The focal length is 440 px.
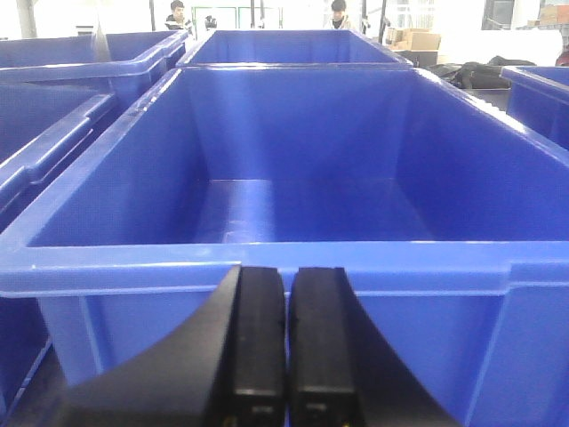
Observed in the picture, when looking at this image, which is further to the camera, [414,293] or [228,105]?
[228,105]

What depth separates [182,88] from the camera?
0.584 metres

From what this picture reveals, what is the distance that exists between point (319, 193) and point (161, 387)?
1.877ft

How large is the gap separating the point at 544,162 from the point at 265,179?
40.5cm

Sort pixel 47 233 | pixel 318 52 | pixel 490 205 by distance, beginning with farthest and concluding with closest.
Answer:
pixel 318 52 > pixel 490 205 > pixel 47 233

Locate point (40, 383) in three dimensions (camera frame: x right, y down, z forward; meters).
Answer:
(-0.172, 0.140, 0.325)

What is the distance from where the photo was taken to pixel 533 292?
0.699 ft

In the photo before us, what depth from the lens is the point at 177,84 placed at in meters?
0.560

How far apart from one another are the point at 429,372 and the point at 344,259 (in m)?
0.092

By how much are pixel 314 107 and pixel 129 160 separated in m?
0.332

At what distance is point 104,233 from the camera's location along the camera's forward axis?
306 millimetres

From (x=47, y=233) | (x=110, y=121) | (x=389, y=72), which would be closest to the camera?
(x=47, y=233)

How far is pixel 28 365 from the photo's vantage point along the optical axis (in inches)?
12.88

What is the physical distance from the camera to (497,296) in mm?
211

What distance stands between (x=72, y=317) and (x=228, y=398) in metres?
0.164

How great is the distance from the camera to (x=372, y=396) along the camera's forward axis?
6.7 centimetres

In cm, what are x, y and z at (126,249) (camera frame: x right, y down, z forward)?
(-6.8, 2.6, 20.4)

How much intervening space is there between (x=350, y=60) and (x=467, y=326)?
866 mm

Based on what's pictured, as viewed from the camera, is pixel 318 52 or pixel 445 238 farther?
pixel 318 52

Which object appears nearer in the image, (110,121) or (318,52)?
(110,121)

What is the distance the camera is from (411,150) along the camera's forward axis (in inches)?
23.79

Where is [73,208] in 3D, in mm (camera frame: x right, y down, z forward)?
(-119, 9, 262)

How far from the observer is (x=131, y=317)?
21.2cm
